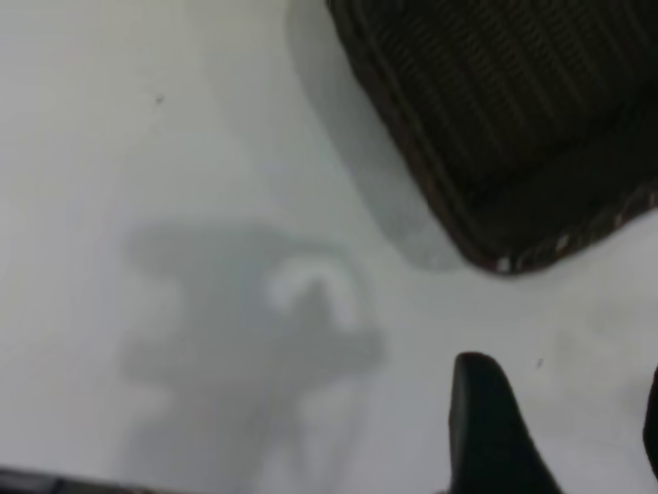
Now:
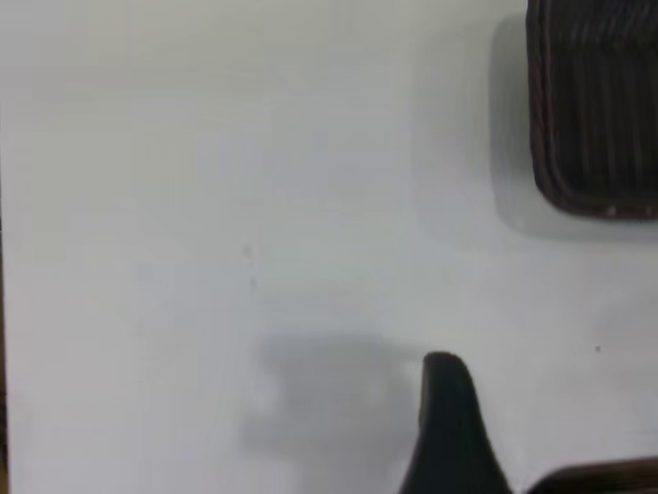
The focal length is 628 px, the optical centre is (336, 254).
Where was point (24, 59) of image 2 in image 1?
out of view
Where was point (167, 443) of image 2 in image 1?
out of view
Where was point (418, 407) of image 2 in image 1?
on the gripper
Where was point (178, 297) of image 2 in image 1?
[37, 126]
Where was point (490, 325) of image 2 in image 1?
[425, 293]
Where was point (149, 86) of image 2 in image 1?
out of view
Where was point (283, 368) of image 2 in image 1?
[153, 265]
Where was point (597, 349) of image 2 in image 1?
[533, 358]
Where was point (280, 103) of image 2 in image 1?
out of view
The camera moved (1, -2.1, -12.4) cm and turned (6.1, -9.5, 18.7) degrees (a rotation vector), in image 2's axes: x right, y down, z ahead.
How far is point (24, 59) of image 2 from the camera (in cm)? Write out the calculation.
Match in image 1: out of view, so can't triangulate
Estimated depth ≈ 58.3 cm
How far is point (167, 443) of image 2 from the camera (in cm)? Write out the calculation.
Match in image 1: out of view, so can't triangulate
Estimated depth ≈ 52.5 cm
